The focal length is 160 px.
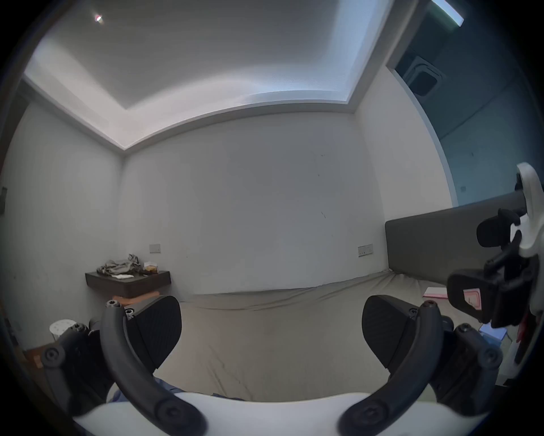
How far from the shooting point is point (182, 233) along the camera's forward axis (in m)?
1.486

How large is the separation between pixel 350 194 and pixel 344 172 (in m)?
0.232

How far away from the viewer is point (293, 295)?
1.230 meters

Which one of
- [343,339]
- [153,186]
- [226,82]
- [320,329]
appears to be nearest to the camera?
[343,339]

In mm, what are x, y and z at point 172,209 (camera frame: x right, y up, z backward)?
(-1077, 97, -1519)

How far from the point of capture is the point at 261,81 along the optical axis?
4.596 ft

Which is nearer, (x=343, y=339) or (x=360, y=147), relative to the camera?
(x=343, y=339)

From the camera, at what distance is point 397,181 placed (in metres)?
1.149

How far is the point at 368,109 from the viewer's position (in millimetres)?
1278

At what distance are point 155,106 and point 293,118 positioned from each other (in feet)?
5.709

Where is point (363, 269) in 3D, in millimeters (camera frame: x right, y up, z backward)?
(898, -503, -1375)

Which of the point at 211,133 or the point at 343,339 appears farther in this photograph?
the point at 211,133

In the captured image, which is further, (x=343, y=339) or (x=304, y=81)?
(x=304, y=81)

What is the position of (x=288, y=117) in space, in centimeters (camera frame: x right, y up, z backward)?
(18.3, 115.3, -159.4)

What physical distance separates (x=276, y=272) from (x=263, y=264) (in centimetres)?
13.6

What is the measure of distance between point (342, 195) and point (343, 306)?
1.025 metres

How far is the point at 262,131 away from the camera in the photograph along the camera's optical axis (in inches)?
62.22

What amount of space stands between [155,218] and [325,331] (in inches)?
74.31

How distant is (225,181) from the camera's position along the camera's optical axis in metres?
1.529

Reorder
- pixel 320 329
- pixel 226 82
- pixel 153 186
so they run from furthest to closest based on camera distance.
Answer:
pixel 153 186
pixel 226 82
pixel 320 329

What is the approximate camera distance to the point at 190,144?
1.603 m

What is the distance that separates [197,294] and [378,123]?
2.496 meters

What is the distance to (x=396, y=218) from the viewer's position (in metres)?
1.226
